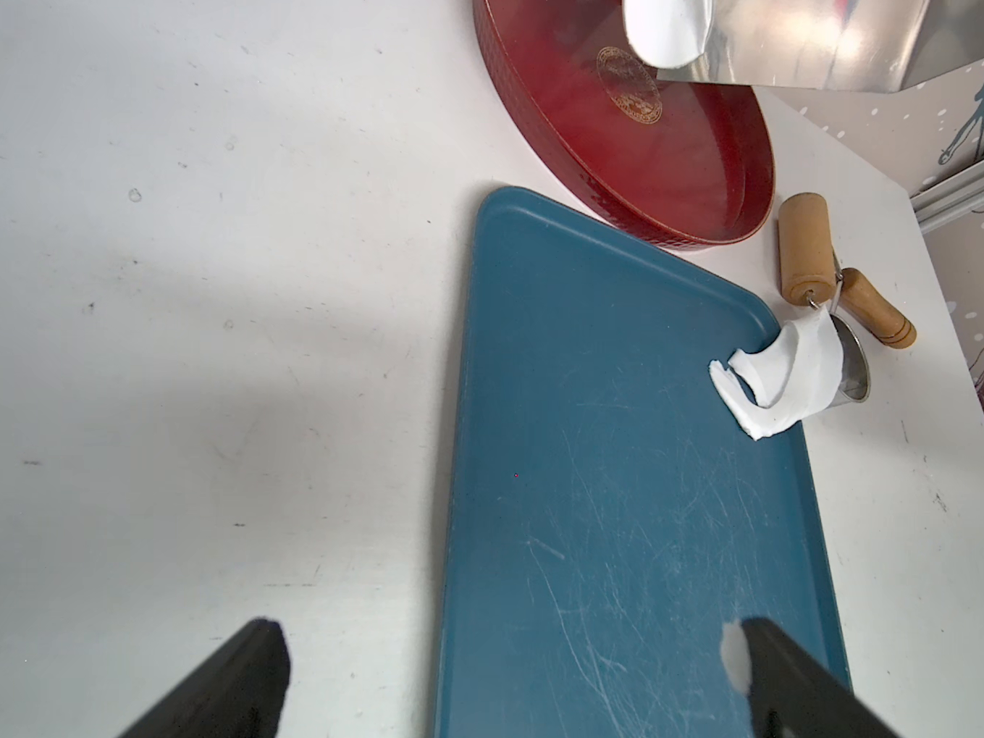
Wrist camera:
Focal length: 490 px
### In the left-right direction, how far is the dark blue rectangular board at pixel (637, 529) from the fingers, in inches? Just the number. Positive means right.
+2.5

### how much sideways and how much vertical for the gripper to target the red plate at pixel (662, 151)
Give it in inches. Just the number. Count right and down as positive.
[+4.7, -2.0]

### Teleop check — nudging the hand 2 in forward, would it still be short of the dark blue rectangular board? Answer yes or no.
yes

### Measured only along the gripper's pointing direction, how far away from the fingertips is the red plate, in inches? Just the number.
14.4

